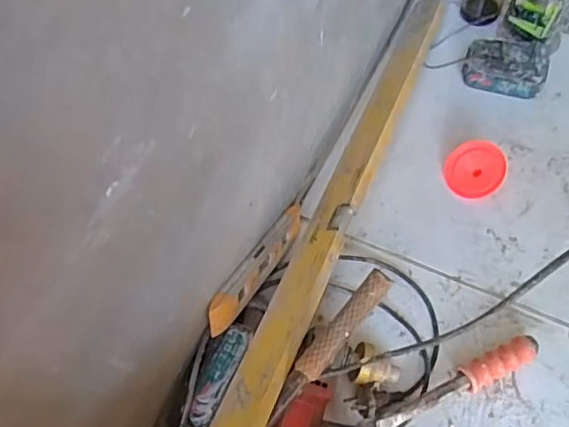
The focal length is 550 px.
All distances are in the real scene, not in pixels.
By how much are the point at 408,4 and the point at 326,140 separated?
0.346 meters

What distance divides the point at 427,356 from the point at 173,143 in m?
0.424

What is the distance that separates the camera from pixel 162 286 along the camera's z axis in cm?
45.3

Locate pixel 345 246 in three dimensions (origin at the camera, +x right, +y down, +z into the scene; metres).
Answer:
(0.081, 0.046, 0.740)

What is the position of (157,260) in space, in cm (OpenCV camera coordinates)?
(-10.0, 3.8, 43.3)

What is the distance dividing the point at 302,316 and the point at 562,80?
0.596m

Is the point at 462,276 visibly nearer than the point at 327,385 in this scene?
No

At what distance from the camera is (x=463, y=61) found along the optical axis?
88.6 cm

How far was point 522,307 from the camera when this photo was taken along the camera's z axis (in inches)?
27.35

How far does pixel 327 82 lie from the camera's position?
684 mm

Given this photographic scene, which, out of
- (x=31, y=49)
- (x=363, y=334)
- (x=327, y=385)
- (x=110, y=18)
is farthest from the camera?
(x=363, y=334)

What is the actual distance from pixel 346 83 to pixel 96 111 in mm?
523

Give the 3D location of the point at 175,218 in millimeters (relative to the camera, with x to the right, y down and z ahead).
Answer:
(-86, 4, 435)

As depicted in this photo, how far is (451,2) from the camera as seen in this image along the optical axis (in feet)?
3.162

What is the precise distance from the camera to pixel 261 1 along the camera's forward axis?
1.430ft

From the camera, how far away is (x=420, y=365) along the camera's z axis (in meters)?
0.652

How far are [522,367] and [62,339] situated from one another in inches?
21.02

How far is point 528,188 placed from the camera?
782 millimetres

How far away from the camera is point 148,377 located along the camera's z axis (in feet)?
1.638

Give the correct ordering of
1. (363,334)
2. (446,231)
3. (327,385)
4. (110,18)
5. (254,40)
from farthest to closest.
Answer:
(446,231) > (363,334) > (327,385) > (254,40) > (110,18)

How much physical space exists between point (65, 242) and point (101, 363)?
0.436 ft

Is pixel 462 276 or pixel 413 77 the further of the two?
pixel 413 77

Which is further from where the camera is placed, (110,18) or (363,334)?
(363,334)
